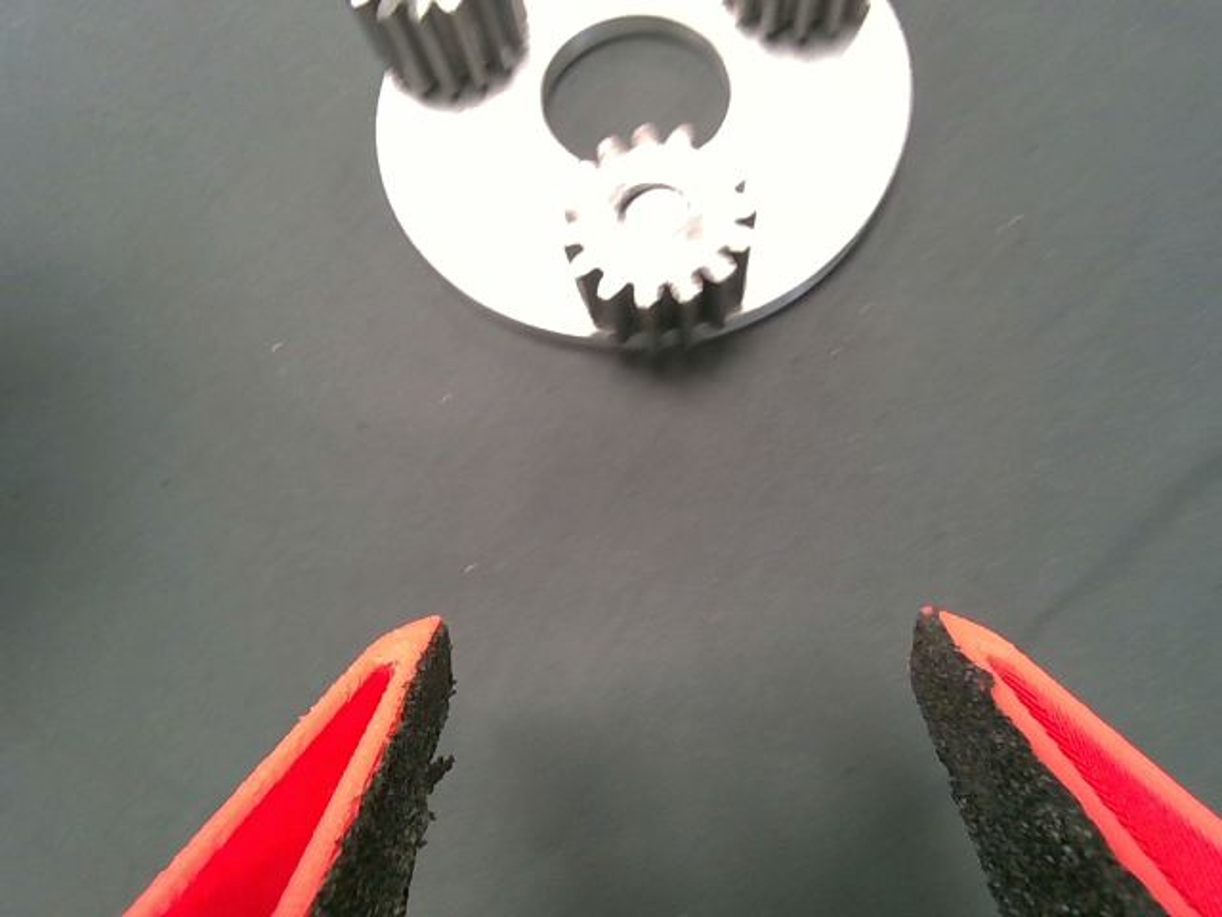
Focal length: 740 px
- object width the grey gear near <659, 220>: 37 millimeters
